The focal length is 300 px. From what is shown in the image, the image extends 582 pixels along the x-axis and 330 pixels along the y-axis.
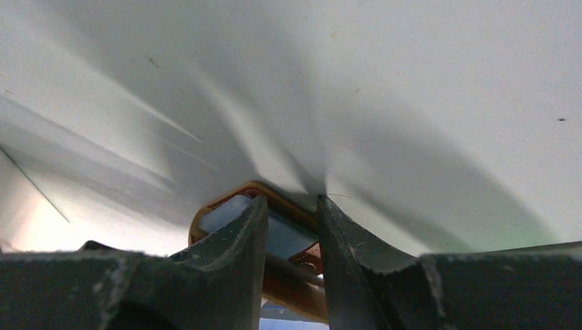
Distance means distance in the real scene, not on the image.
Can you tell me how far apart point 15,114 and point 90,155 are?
0.131 feet

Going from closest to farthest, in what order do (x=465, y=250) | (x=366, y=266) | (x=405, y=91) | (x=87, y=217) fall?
(x=366, y=266), (x=405, y=91), (x=465, y=250), (x=87, y=217)

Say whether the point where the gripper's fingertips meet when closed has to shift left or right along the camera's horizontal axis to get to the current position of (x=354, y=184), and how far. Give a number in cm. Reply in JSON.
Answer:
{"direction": "right", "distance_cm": 2.8}

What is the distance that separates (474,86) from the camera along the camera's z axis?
7.9 cm

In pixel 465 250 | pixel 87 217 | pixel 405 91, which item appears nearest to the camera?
pixel 405 91

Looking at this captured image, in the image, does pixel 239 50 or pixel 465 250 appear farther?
pixel 465 250

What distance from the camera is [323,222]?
4.51 inches

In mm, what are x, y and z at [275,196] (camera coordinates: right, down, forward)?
(-9, 15, 153)

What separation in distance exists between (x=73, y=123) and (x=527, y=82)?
0.189 metres

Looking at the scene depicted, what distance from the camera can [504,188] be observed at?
10.8cm

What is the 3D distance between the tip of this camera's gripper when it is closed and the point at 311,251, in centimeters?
4.4

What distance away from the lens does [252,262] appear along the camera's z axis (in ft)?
0.284

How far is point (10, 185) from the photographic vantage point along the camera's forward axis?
0.225 m

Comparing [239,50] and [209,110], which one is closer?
[239,50]

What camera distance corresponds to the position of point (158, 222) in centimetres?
24.8

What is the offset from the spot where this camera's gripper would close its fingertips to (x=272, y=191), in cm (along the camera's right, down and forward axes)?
(-1.0, -0.4, 0.3)

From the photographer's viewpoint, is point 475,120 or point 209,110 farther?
point 209,110

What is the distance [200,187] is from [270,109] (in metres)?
0.087

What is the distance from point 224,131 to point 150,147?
0.052m

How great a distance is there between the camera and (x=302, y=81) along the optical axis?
0.304 feet

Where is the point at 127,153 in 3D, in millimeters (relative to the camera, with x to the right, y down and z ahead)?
(-91, -7, 162)

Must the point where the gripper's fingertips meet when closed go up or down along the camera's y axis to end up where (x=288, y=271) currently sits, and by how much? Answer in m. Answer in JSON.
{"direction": "down", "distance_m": 0.043}

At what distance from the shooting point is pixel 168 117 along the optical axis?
12.6 centimetres

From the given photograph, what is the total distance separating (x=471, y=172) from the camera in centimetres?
10.6

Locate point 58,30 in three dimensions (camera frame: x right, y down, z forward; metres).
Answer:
(-0.082, -0.047, 0.102)

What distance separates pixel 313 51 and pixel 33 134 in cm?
18.4

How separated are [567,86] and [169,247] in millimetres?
320
